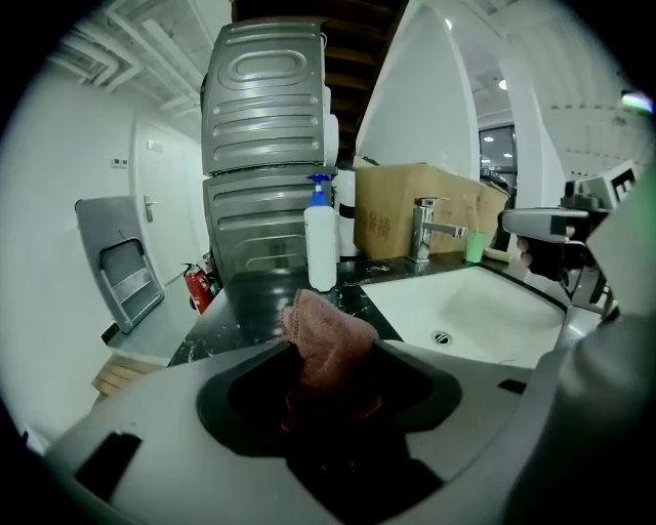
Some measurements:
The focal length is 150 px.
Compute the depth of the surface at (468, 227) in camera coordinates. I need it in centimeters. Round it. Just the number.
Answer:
38
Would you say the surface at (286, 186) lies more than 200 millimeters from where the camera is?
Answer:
yes
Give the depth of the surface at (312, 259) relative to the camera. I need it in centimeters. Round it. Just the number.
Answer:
26
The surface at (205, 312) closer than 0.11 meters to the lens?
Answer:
no
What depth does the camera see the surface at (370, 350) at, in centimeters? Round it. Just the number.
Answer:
9
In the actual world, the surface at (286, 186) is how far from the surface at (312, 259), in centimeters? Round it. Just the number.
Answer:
42
